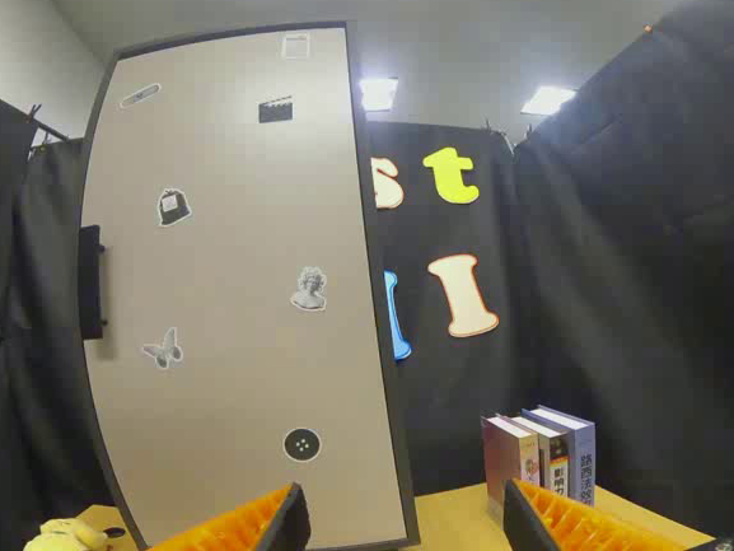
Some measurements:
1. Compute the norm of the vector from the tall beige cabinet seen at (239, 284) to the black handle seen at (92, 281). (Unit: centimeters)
Looks like 18.8 cm.
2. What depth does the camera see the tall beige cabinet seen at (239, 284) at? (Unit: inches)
The camera is 17.4 in from the tall beige cabinet seen at (239, 284).
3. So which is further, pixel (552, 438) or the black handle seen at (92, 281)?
Pixel (552, 438), I'd say.
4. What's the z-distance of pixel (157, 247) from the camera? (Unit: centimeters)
I'd estimate 44.0 cm.
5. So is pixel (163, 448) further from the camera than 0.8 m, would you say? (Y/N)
N
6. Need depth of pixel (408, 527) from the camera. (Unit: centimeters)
39.8 cm from the camera.
